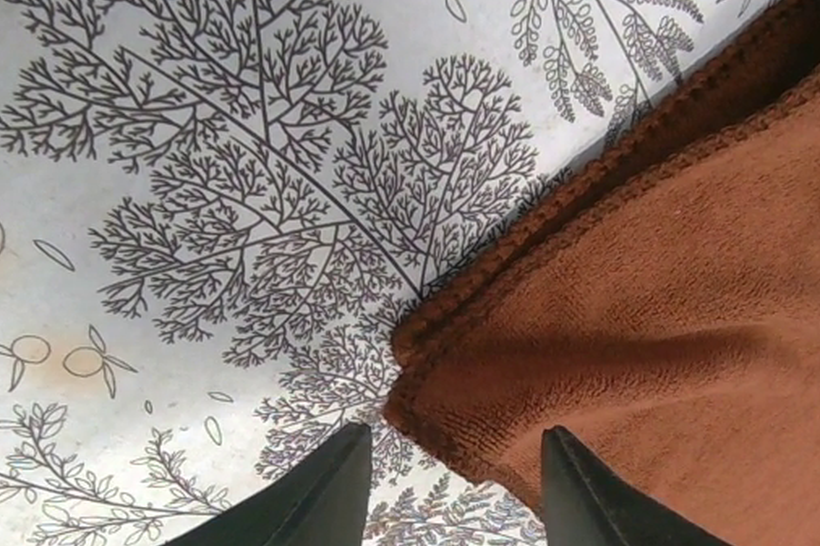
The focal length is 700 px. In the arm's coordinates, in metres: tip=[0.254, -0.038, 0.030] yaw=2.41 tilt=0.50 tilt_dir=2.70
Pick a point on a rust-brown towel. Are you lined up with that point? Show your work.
Rust-brown towel: at (657, 324)
Where the gripper would land: (441, 420)
Offset right in the picture ≈ 0.072 m
Offset up in the picture ≈ -0.008 m, ignoring height (the point only appears above the landing spot because of the viewpoint)
Picture right, in the arm's axes = (cos(yaw), sin(yaw)) = (cos(2.41), sin(2.41)) = (-0.744, 0.668)
Picture up, in the arm's axes = (-sin(yaw), cos(yaw)) = (-0.668, -0.744)
Move = offset right × picture right + offset up × picture up = 0.072 × (-0.744, 0.668) + (-0.008) × (-0.668, -0.744) = (-0.048, 0.054) m
Goal = tip + move = (0.254, -0.038) + (-0.048, 0.054) = (0.206, 0.016) m
Distance to move = √((-0.048)² + 0.054²) = 0.072 m
Lined up (within 0.02 m)? 0.072 ≥ 0.02, so no
